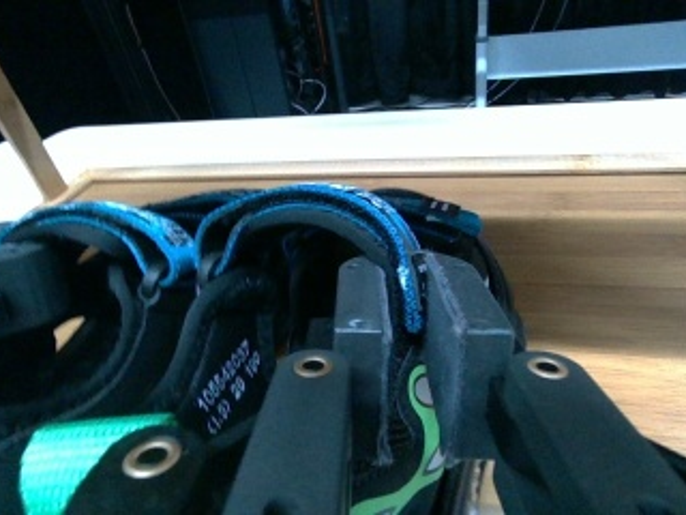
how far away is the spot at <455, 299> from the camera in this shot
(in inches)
That's 3.3in.
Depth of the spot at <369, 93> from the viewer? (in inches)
Estimated at 89.1in.
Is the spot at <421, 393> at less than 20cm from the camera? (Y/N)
Y.
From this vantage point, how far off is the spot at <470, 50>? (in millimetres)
2056mm, roughly.
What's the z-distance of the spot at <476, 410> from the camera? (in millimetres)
Its depth is about 74mm.
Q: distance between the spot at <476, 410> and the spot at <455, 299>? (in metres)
About 0.019m.
